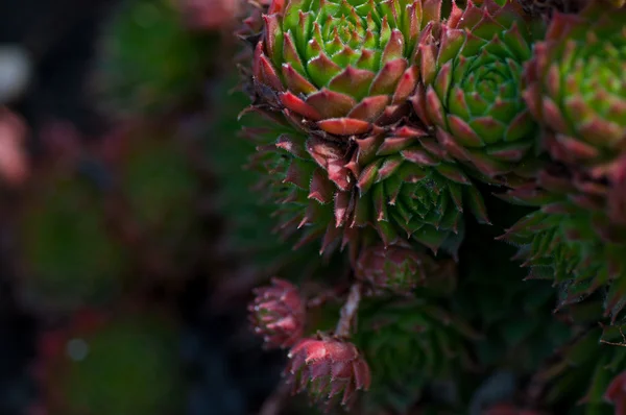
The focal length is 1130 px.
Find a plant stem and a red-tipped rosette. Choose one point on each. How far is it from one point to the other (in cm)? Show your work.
Plant stem: at (348, 311), depth ~ 26.3 cm
Red-tipped rosette: at (328, 370), depth ~ 24.9 cm
Gap across the image ~ 1.3 cm
Depth gap = 26.3 - 24.9 = 1.4 cm
Total distance = sqrt(gap across the image**2 + depth gap**2) = sqrt(1.3**2 + 1.4**2) = 1.9 cm
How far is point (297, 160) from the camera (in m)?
0.252
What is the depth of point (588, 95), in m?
0.213
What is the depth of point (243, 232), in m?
0.338
